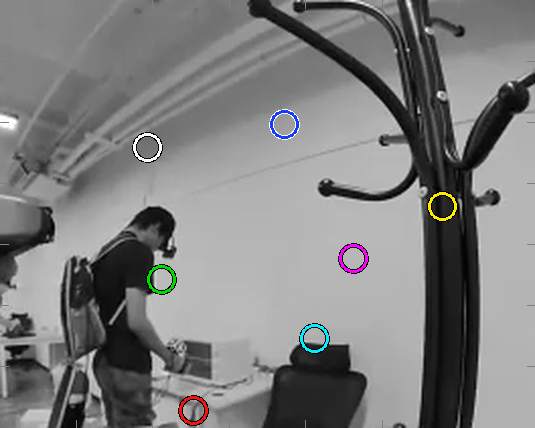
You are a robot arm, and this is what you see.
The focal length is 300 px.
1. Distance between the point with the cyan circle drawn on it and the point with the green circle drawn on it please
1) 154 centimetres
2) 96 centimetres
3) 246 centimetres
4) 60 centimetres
1
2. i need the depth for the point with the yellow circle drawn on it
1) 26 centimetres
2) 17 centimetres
1
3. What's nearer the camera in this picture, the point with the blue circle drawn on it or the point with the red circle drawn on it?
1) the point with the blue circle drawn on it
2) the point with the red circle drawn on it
2
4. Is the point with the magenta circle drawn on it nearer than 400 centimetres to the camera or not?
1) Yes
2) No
1
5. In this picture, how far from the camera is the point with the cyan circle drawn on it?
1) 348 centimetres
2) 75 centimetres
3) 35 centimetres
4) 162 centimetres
4
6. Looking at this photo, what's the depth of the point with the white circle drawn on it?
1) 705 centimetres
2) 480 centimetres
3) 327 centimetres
3
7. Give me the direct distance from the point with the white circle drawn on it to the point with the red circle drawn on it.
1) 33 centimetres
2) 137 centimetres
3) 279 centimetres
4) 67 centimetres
3
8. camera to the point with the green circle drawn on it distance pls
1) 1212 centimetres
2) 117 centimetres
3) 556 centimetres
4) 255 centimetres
4
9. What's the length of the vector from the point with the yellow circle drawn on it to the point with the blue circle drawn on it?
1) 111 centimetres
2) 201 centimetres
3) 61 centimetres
2
